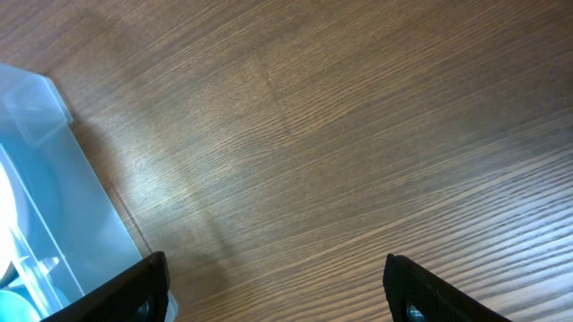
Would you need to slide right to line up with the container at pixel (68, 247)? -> no
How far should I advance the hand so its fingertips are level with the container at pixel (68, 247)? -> 13.5 centimeters
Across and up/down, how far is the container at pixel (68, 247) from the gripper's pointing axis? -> left: 20.0 centimeters, down: 11.3 centimeters
